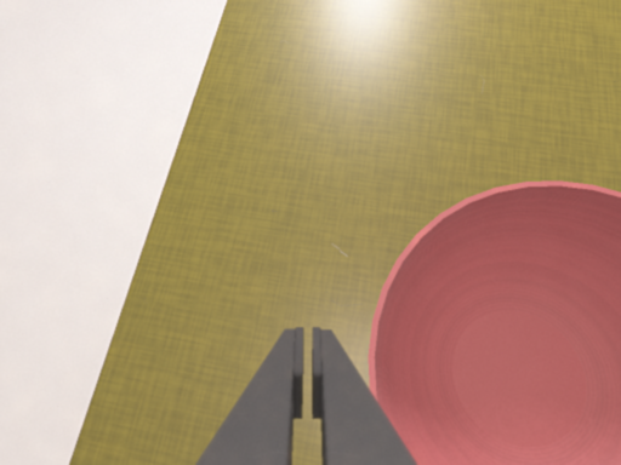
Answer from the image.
Tell me the sideways offset of the bowl located at (506, 331) relative to the end effector. Report lengths in centimeters.
=> right by 12.8
How far in front of the tool tip does the bowl located at (506, 331) sit along the gripper's pointing direction, ignoring sideways offset in centimeters?
=> 12.5
how far do my fingers have to go to hit the surface at (254, 102), each way
Report lengths in centimeters.
=> left by 4.6 / up by 3.3 / forward by 26.7
From the tips of the fingers, how far forward along the approach axis is the surface at (323, 241) in centimeters?
=> 17.8
